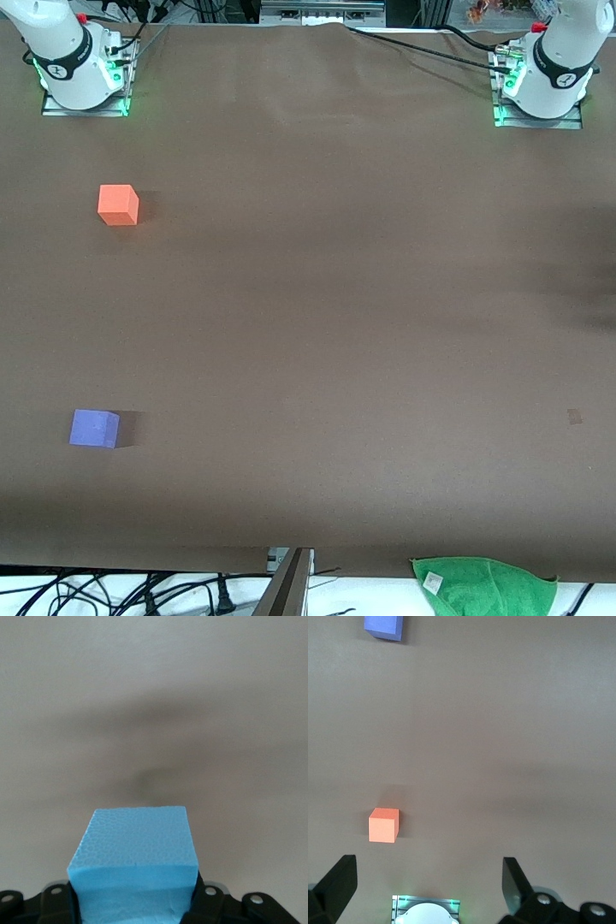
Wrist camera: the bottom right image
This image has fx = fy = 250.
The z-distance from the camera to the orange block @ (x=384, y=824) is 57.5 cm.
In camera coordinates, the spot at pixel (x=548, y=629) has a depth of 53.7 cm.
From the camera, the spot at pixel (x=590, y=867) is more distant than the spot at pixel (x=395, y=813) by 10.7 cm.
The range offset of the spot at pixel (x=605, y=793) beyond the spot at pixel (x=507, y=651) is 11.2 cm.
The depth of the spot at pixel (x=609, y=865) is 71.8 cm.
